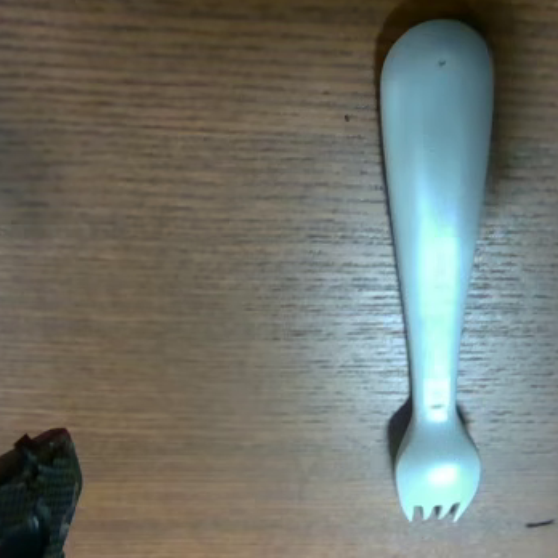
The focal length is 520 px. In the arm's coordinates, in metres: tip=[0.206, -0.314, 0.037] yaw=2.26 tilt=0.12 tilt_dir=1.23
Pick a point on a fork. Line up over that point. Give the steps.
Fork: pixel (436, 71)
Where the gripper would land: (316, 312)
Offset right in the image ~ 0.022 m
Offset up in the image ~ 0.061 m
Image right, in the arm's axes = (cos(yaw), sin(yaw)) = (cos(2.26), sin(2.26)) = (-0.636, 0.772)
Image up, in the arm's axes = (-sin(yaw), cos(yaw)) = (-0.772, -0.636)
Move = offset right * image right + offset up * image up = 0.022 * (-0.636, 0.772) + 0.061 * (-0.772, -0.636) = (-0.061, -0.022) m
New position = tip + move = (0.206, -0.314) + (-0.061, -0.022) = (0.145, -0.336) m
Length of the move = sqrt((-0.061)**2 + (-0.022)**2) = 0.065 m
Lined up before the move (within 0.02 m)? 0.065 >= 0.02, so no
